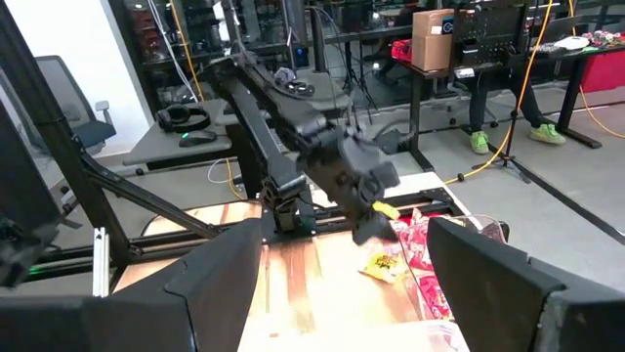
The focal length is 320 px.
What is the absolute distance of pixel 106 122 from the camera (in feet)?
9.14

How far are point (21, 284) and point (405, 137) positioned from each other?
2618 mm

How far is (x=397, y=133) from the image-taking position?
2916 mm

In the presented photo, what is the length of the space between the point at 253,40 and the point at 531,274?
3662 millimetres

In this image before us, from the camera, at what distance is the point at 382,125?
3333mm

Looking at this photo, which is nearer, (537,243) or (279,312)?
(279,312)

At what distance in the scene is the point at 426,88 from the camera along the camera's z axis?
11.596ft

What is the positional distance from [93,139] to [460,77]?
112.91 inches

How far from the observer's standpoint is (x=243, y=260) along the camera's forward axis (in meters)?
0.09

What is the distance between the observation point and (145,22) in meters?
3.11

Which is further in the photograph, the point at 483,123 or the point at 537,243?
the point at 483,123

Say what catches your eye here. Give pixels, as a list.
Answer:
- yellow candy packet (388, 208)

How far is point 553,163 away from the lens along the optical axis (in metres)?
2.39

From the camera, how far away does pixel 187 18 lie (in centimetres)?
314.3

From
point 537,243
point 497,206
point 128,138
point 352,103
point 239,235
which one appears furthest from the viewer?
point 128,138

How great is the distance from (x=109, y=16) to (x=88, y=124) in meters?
1.03

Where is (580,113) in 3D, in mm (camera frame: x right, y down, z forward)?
(2577, -606, 3078)

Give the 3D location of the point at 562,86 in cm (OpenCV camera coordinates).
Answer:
(277.6, -101.0, 355.3)
